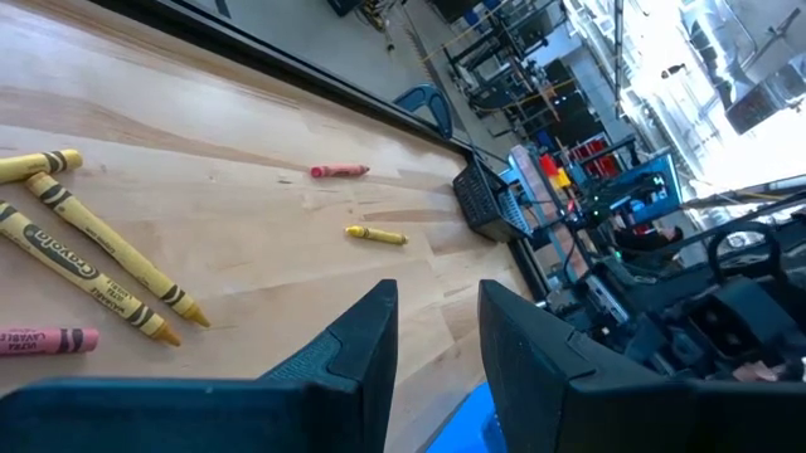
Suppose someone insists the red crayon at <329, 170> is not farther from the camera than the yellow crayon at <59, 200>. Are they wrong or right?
Wrong
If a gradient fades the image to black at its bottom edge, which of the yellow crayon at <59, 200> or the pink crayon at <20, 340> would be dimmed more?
The pink crayon
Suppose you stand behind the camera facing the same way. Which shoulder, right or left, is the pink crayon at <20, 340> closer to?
Left
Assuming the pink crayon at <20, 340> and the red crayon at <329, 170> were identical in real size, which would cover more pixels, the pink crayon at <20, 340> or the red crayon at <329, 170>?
The pink crayon
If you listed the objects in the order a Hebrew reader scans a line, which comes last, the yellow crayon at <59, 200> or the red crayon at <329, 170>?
The yellow crayon
